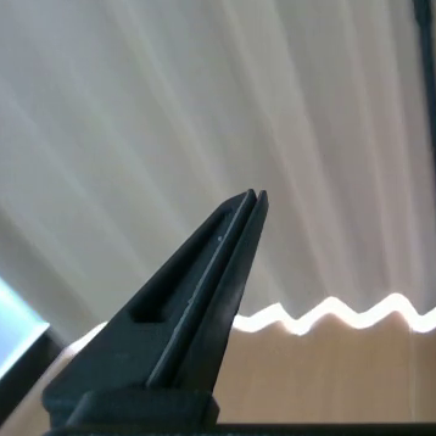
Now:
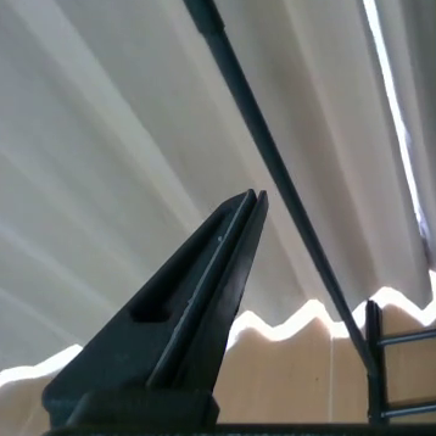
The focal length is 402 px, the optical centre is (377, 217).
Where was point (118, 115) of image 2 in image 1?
[286, 98]
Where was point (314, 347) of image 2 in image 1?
[394, 339]
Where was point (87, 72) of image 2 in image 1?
[273, 59]
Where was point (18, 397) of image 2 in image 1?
hidden
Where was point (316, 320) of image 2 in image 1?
[395, 314]
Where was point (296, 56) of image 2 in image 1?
out of view
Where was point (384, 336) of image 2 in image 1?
out of view
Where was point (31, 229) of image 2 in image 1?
[175, 194]
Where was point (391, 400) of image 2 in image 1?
out of view
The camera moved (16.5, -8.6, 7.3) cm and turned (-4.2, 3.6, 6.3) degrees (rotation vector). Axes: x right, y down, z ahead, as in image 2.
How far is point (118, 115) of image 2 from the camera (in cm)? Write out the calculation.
Same point in image 1: (286, 98)
Lens distortion: small
With the camera's turn undone = (286, 98) rotated by (4.2, -3.6, -6.3) degrees = (242, 76)
Shift in x = 242 - 118 = 124 px
Pixels from centre = 242 - 377 = -135 px
Depth = (focal length · move right - pixels from centre · move ahead) / shift = (402 · 16.5 - (-135) · 7.3) / 124 = (6633 - (-985.5)) / 124 = 7618.5 / 124 = 61.4 cm
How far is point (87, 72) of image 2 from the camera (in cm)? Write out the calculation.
Same point in image 1: (273, 59)
Lens distortion: small
With the camera's turn undone = (273, 59) rotated by (4.2, -3.6, -6.3) degrees = (222, 35)
Shift in x = 222 - 87 = 135 px
Pixels from centre = 222 - 377 = -155 px
Depth = (focal length · move right - pixels from centre · move ahead) / shift = (402 · 16.5 - (-155) · 7.3) / 135 = (6633 - (-1131.5)) / 135 = 7764.5 / 135 = 57.5 cm
